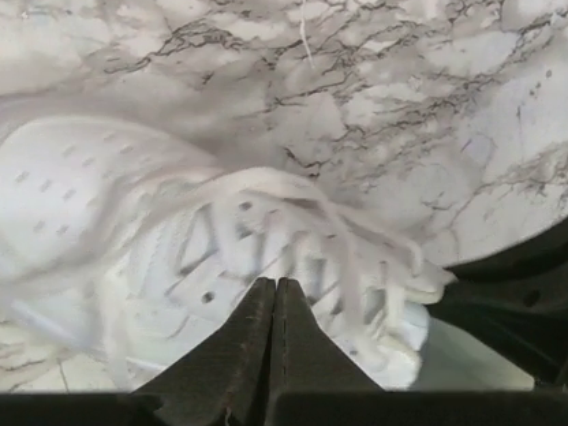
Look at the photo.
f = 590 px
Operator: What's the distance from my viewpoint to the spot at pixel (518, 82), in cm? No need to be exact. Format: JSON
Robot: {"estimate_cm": 39}
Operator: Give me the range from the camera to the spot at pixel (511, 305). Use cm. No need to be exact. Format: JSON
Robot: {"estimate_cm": 25}
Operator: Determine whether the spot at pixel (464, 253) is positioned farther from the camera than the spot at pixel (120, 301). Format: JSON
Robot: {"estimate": true}
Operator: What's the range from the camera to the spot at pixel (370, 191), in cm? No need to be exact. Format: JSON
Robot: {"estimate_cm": 36}
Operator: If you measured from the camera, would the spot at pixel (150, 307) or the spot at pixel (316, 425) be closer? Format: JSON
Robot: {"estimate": "spot at pixel (316, 425)"}
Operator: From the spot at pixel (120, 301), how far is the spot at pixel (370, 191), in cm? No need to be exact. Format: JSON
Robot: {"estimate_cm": 18}
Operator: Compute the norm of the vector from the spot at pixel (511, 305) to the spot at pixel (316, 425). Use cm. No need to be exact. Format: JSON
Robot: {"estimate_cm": 24}
